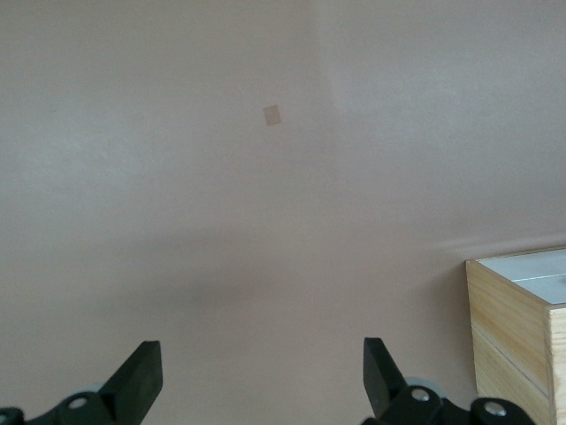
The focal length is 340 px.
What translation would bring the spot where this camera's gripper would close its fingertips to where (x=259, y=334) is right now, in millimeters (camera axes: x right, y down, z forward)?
(-37, 152, 457)

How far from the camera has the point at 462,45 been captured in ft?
1.721

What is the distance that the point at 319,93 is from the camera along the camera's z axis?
549 millimetres

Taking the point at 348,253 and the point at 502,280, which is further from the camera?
the point at 348,253

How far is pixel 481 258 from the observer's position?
57.4 centimetres

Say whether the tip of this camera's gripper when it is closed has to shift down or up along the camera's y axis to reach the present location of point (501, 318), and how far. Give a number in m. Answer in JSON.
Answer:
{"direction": "down", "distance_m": 0.083}

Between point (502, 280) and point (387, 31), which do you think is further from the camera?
point (387, 31)

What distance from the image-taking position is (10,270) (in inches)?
24.88

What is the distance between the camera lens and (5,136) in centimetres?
59.1

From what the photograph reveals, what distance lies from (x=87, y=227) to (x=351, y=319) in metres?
0.498

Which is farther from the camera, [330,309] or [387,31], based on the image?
[330,309]

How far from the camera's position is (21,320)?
25.46 inches

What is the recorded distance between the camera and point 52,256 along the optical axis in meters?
0.622

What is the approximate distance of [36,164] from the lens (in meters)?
0.596

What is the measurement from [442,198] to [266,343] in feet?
1.305

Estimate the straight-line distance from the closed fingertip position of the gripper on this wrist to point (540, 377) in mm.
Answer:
427

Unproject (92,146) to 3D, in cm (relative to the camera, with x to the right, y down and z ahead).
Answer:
(-33.2, -12.0, 58.5)

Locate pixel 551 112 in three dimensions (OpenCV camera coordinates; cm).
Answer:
(41.6, -16.3, 53.2)

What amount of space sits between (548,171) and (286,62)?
1.498 feet

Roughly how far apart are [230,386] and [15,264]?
0.459 metres

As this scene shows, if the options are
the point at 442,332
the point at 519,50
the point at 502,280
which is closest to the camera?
the point at 502,280

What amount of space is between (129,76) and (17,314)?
19.47 inches

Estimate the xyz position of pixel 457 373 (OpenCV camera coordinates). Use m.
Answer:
(0.310, 0.283, 0.613)

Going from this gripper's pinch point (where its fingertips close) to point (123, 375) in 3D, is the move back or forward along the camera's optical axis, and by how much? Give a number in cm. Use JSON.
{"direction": "back", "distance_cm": 4.4}

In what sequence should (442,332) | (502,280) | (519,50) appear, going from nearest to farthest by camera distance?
(502,280)
(519,50)
(442,332)

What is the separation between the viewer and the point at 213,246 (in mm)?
601

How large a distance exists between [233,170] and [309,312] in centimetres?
28.2
